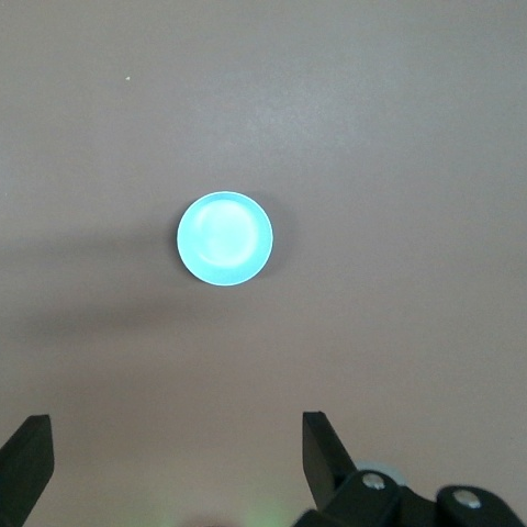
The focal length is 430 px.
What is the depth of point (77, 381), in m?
0.627
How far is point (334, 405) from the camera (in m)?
0.630
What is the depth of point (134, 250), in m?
0.584
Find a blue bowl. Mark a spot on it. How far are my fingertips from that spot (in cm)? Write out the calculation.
Where the fingertips would meet: pixel (177, 419), depth ≈ 16.4 cm
Blue bowl: pixel (225, 238), depth ≈ 57.6 cm
Forward = object depth − fingertip depth = 57.6 − 16.4 = 41.2 cm
Right of the fingertips ≈ 3.7 cm
Down from the fingertips ≈ -9.5 cm
Total distance = √(forward² + right² + down²) = √(41.2² + 3.7² + (-9.5)²) = 42.4 cm
